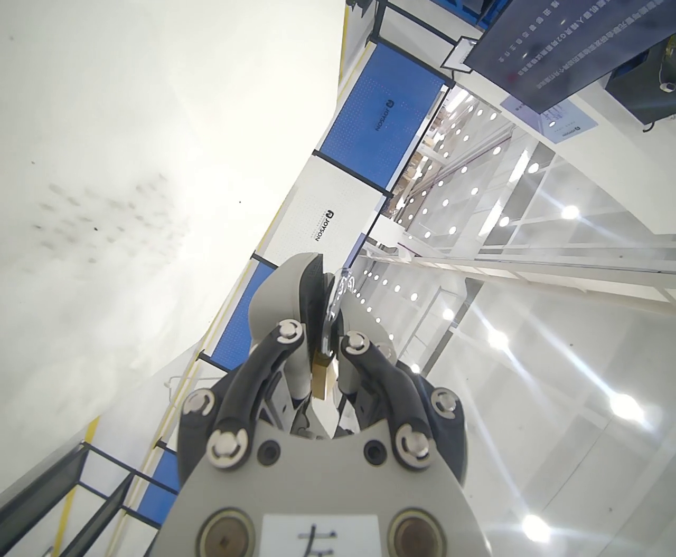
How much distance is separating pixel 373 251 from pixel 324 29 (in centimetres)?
611.3

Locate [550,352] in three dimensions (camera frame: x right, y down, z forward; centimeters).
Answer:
(327.9, 108.5, 355.6)

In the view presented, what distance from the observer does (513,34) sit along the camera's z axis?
5.050 ft

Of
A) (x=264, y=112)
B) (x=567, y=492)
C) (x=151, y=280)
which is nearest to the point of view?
(x=151, y=280)

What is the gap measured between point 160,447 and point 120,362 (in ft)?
13.474

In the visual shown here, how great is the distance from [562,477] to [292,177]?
199.40 inches

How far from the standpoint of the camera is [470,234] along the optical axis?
15.694ft

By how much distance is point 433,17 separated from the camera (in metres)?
2.217

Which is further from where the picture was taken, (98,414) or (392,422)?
(98,414)

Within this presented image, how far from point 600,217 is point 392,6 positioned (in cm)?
366.4

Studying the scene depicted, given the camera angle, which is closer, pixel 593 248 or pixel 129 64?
pixel 129 64

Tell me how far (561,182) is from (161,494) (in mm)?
6992

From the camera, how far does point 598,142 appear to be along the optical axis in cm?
241.3

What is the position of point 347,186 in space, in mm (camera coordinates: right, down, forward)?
(235, -1121, 3043)

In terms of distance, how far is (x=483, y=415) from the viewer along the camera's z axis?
398.5 cm

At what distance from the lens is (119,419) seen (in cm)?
213.0

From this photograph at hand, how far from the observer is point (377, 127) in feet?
9.690

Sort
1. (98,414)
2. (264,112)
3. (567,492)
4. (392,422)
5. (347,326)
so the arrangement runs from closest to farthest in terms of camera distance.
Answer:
(392,422) < (347,326) < (264,112) < (98,414) < (567,492)

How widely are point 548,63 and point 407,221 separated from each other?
15.716ft

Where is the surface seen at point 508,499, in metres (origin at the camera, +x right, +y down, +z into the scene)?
(2.640, 3.241, 3.402)

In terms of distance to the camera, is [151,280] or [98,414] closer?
[151,280]

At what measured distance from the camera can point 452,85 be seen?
2.860 metres

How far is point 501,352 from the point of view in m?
4.035
